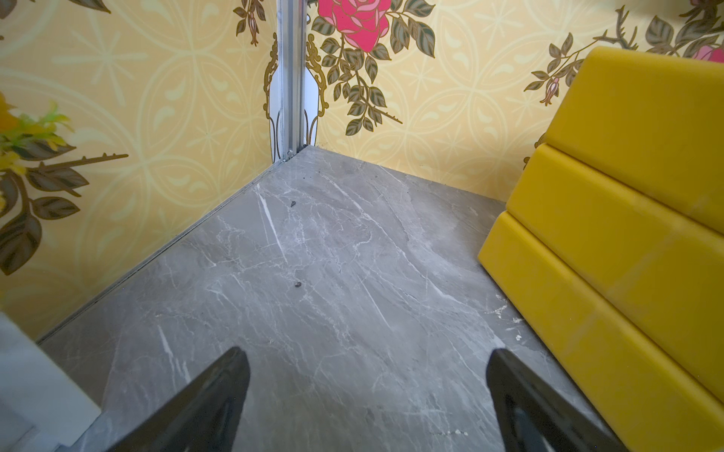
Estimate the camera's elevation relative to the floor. 21.1 centimeters.
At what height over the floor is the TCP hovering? 11.5 centimeters.
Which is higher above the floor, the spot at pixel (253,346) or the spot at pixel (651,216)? The spot at pixel (651,216).
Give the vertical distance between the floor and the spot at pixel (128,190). 3.9 centimeters.
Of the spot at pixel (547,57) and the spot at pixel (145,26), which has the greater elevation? The spot at pixel (547,57).
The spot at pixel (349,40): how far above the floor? 18.2 centimeters.
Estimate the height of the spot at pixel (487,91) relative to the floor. 15.7 centimeters.
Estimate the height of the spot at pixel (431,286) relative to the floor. 0.0 centimeters.
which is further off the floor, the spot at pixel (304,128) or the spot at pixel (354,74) The spot at pixel (354,74).
